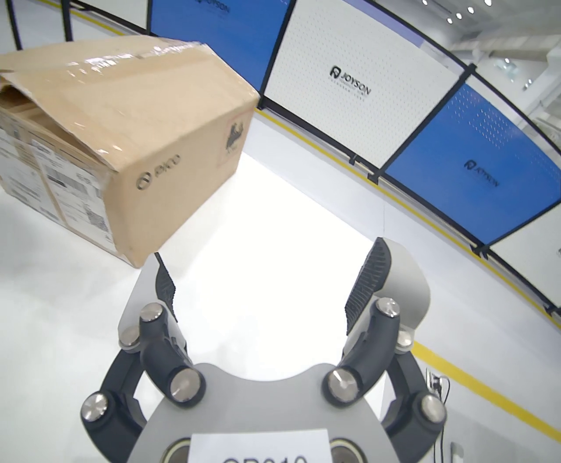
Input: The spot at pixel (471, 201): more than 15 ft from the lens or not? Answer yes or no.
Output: no
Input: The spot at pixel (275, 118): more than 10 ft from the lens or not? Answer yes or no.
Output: no
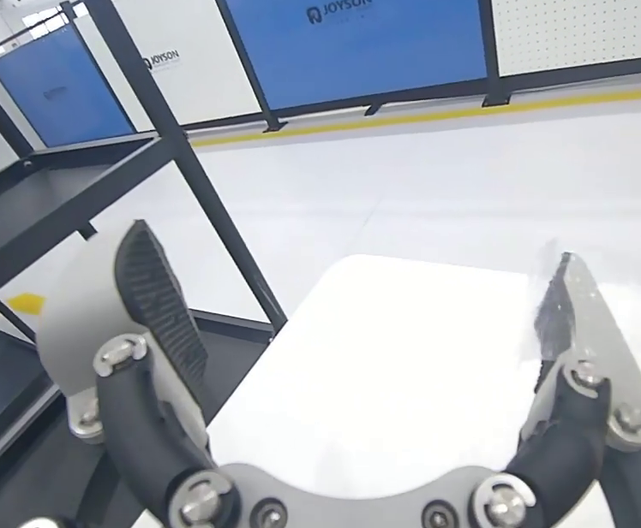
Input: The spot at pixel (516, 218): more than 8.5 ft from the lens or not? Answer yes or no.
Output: no
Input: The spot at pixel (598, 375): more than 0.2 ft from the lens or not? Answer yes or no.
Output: yes
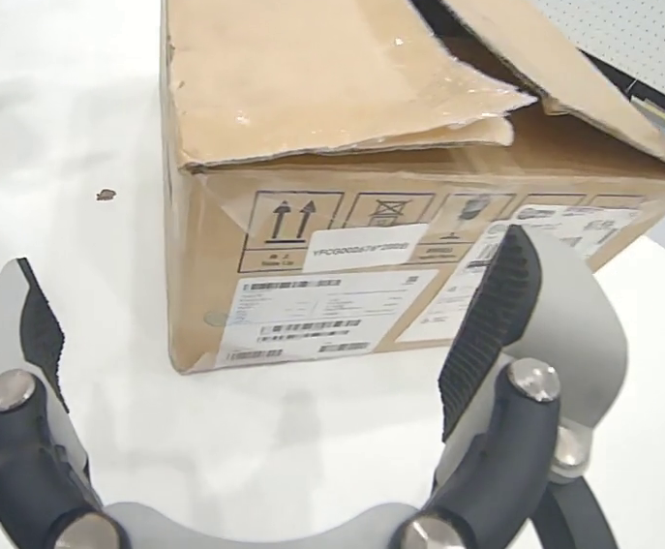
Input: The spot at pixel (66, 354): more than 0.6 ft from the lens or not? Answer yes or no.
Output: yes
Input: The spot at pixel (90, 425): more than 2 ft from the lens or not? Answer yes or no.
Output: no
